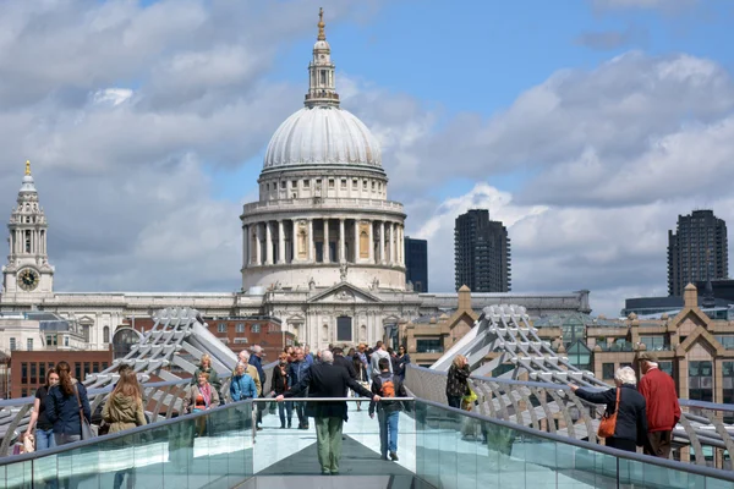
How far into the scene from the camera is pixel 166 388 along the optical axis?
3316 centimetres

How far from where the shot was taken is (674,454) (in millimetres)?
26188

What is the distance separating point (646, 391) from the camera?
21.2 meters

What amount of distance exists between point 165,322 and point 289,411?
37.1m

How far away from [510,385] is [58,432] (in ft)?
34.2

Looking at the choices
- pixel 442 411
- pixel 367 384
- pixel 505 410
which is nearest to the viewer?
pixel 442 411

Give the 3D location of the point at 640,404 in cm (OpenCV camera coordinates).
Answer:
(290, 169, 2077)

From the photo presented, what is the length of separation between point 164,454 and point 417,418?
19.7 feet

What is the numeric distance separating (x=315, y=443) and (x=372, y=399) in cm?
97

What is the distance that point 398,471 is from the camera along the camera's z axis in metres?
26.8

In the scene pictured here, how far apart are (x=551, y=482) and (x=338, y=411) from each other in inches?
330

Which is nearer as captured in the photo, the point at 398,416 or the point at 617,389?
the point at 617,389

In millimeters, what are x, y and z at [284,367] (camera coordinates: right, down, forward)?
(-1595, 2375, 37875)

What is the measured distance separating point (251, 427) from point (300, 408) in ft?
3.49

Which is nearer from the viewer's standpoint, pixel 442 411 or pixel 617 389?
pixel 617 389

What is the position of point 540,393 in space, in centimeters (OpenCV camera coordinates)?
(260, 223, 2941)

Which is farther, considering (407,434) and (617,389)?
(407,434)

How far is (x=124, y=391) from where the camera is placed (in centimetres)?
2292

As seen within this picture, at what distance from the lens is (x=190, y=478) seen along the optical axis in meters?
22.6

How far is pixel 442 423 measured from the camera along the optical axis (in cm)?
2469

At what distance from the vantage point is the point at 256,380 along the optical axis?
1332 inches

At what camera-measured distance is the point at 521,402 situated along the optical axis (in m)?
39.4

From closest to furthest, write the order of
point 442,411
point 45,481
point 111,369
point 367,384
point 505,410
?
point 45,481 → point 442,411 → point 505,410 → point 367,384 → point 111,369
